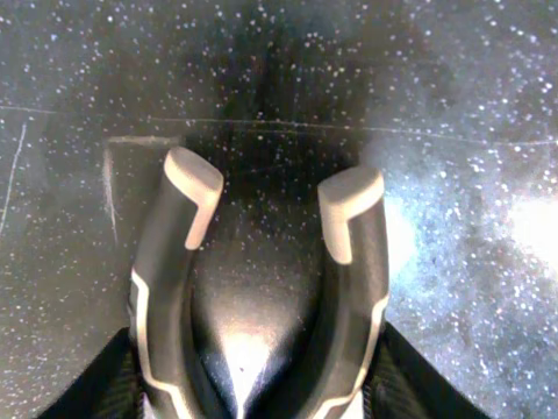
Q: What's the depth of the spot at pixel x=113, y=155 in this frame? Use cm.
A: Around 7.9 cm.
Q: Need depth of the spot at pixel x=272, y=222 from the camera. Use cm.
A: Around 8.8 cm.
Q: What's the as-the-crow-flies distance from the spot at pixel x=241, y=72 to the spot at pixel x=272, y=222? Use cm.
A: Around 3.4 cm.
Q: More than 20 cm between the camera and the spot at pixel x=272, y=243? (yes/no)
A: No.
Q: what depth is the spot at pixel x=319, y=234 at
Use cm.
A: Around 9.0 cm.
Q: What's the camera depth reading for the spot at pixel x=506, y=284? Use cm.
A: Around 9.9 cm.
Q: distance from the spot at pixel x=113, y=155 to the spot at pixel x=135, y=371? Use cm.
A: Around 4.6 cm.
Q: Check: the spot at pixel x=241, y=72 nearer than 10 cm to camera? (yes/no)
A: Yes.
